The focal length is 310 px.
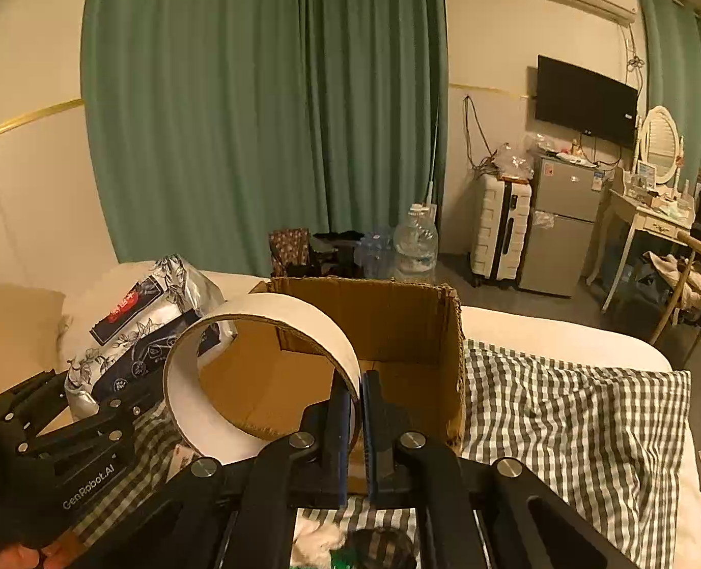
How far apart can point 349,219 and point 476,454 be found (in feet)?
6.991

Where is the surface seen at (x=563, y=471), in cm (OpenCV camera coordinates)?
(27.9, 24.1, 28.2)

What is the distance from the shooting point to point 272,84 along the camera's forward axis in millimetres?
1483

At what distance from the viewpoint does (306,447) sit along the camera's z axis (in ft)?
0.247

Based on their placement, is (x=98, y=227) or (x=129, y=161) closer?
(x=98, y=227)

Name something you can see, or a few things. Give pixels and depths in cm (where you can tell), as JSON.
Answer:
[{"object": "suitcase", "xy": [503, 231], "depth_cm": 153.0}, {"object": "dressing table", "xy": [650, 210]}, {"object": "box", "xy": [406, 342], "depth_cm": 43.2}, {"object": "small fridge", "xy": [559, 226], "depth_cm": 140.2}, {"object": "green checked blanket", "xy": [574, 414], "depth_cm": 32.7}, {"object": "wide white tape ring", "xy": [253, 363]}]

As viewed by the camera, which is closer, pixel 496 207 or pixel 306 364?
pixel 306 364

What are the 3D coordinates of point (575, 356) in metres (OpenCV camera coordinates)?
(0.400, 0.125, 0.441)

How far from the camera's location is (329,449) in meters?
0.076

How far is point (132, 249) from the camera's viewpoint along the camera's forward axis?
90.5 centimetres

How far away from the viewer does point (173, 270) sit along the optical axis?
17.4cm

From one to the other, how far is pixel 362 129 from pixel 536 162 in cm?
113.4

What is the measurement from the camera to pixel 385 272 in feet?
5.847

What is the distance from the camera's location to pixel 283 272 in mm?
1833

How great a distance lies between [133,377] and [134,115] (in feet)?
3.595

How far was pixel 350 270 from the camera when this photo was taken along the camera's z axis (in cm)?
183.0

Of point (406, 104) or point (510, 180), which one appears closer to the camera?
point (510, 180)

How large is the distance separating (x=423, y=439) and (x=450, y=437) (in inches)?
6.94
